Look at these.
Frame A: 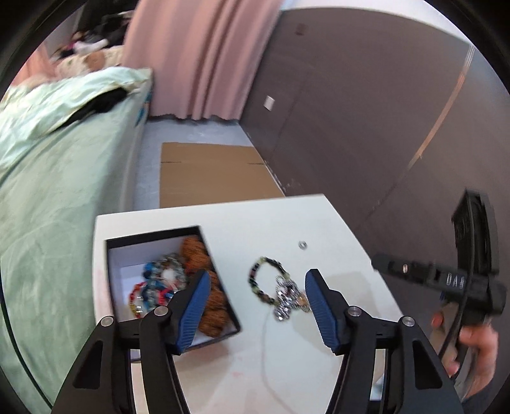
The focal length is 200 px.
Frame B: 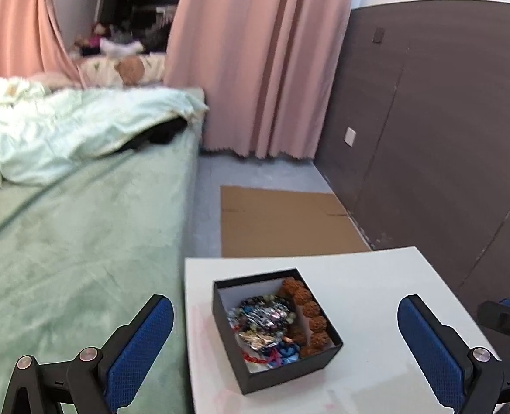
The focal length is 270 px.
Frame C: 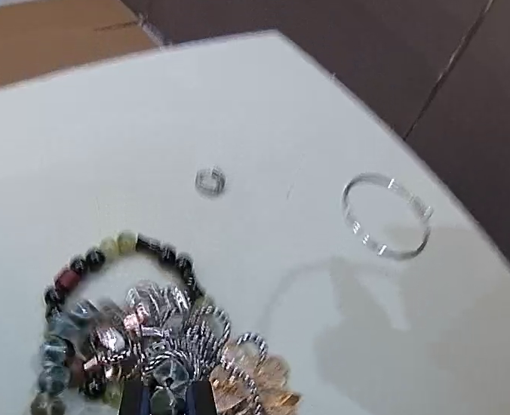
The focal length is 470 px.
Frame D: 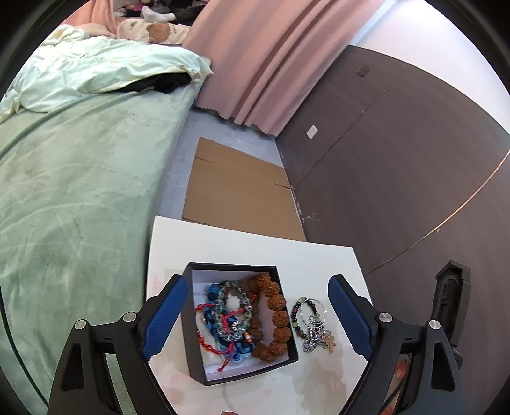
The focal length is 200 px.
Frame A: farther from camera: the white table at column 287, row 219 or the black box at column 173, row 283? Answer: the white table
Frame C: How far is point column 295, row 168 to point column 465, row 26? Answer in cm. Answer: 45.5 centimetres
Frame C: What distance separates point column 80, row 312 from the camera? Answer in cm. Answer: 14.7 centimetres
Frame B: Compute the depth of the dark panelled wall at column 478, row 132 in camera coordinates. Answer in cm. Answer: 59.8 centimetres
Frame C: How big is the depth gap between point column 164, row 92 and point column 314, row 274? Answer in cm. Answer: 4.6 centimetres
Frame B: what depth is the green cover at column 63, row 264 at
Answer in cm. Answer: 32.1 centimetres
